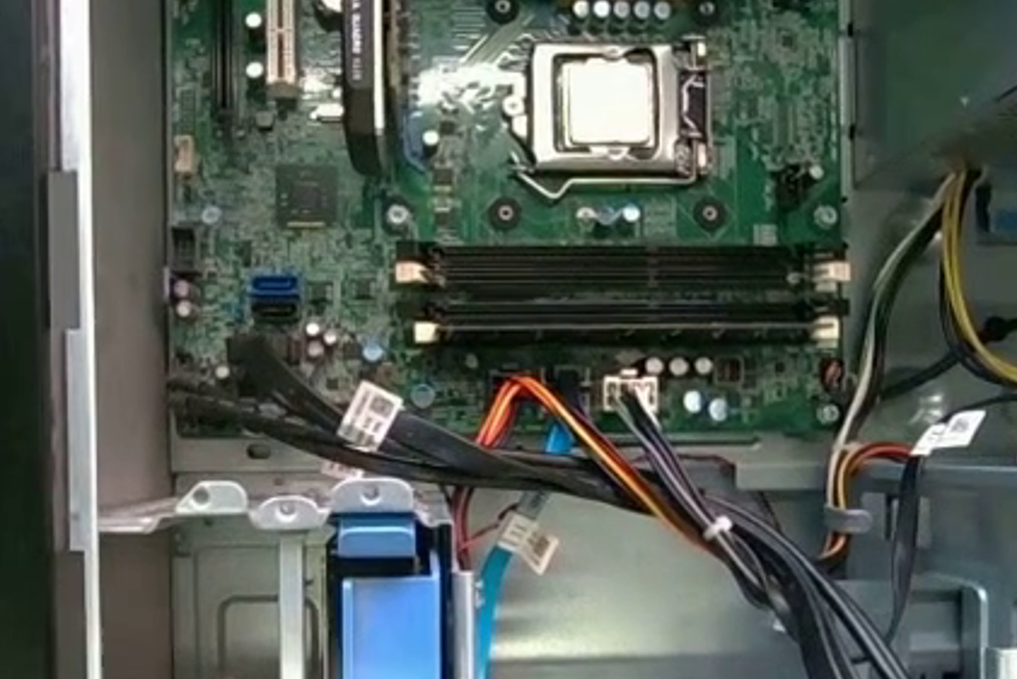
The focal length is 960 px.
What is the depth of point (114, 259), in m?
0.275
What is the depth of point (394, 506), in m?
0.203
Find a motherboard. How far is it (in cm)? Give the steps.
Position in the image: (508, 122)
Edges: (172, 157), (839, 157)
Apparent size = 839 - 172 = 667 px
Real size: about 24.2 cm
Depth = focal length * real size / apparent size = 960 * 24.2 / 667 = 34.8 cm
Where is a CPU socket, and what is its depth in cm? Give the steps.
Position in the image: (609, 114)
Edges: (511, 120), (706, 114)
Apparent size = sqrt((706 - 511)^2 + (120 - 114)^2) = 195 px
Real size: about 7.1 cm
Depth = focal length * real size / apparent size = 960 * 7.1 / 195 = 35.0 cm
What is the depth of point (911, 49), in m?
0.318
